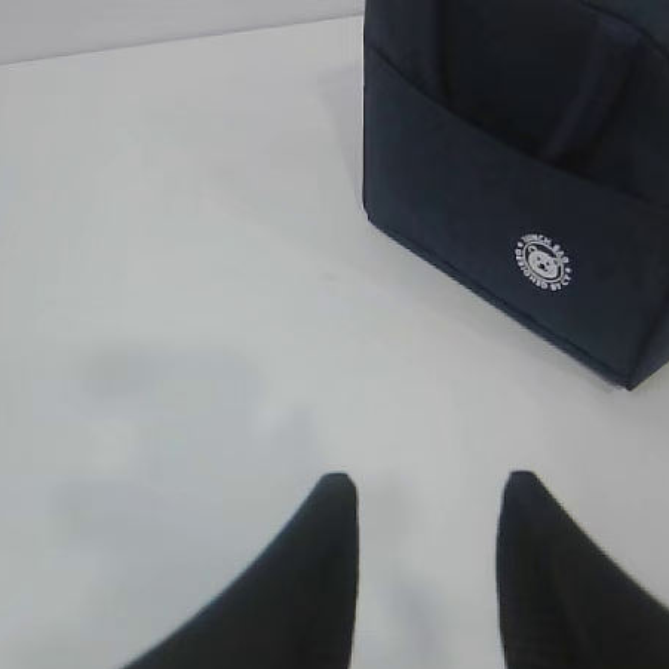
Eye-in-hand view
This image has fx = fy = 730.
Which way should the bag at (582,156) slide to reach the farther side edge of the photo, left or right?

Left

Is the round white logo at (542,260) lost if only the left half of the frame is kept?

Yes

